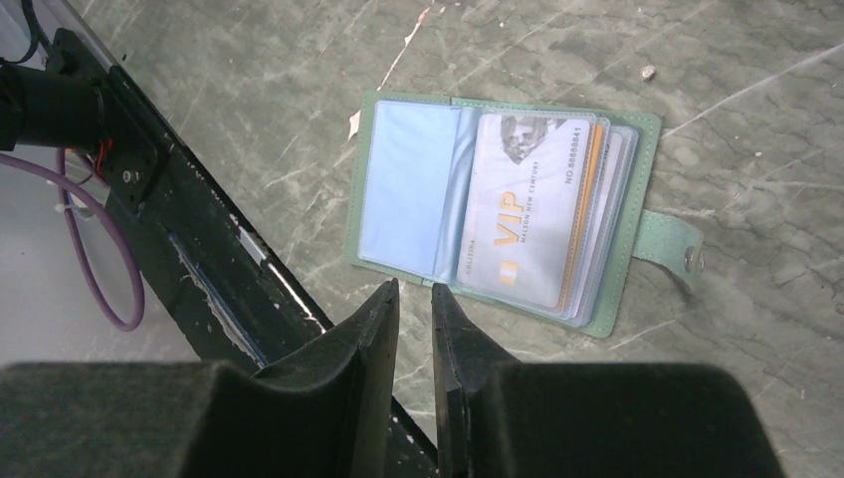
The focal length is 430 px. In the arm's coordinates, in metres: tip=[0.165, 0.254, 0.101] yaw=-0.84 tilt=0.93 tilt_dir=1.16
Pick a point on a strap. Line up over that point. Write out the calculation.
Strap: pixel (669, 239)
Spot straight below the gripper: (494, 267)
Gap right in the picture ~ 0.076 m
Gap up in the picture ~ 0.015 m
Picture right, in the arm's axes = (cos(yaw), sin(yaw)) = (cos(-0.84), sin(-0.84)) = (0.667, -0.745)
Picture up, in the arm's axes = (-sin(yaw), cos(yaw)) = (0.745, 0.667)
Move = gap right * picture right + gap up * picture up = 0.076 * (0.667, -0.745) + 0.015 * (0.745, 0.667) = (0.062, -0.047) m
Goal = tip + move = (0.165, 0.254) + (0.062, -0.047) = (0.227, 0.207) m
Distance to move = sqrt(0.062**2 + (-0.047)**2) = 0.078 m
Lined up before moving (within 0.02 m)? 0.078 >= 0.02, so no
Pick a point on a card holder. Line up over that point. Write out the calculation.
Card holder: pixel (417, 133)
Spot straight below the gripper: (494, 267)
Gap right in the picture ~ -0.045 m
Gap up in the picture ~ 0.068 m
Picture right, in the arm's axes = (cos(yaw), sin(yaw)) = (cos(-0.84), sin(-0.84)) = (0.667, -0.745)
Picture up, in the arm's axes = (-sin(yaw), cos(yaw)) = (0.745, 0.667)
Move = gap right * picture right + gap up * picture up = -0.045 * (0.667, -0.745) + 0.068 * (0.745, 0.667) = (0.021, 0.079) m
Goal = tip + move = (0.165, 0.254) + (0.021, 0.079) = (0.186, 0.333) m
Distance to move = sqrt(0.021**2 + 0.079**2) = 0.082 m
Lined up before moving (within 0.02 m)? 0.082 >= 0.02, so no
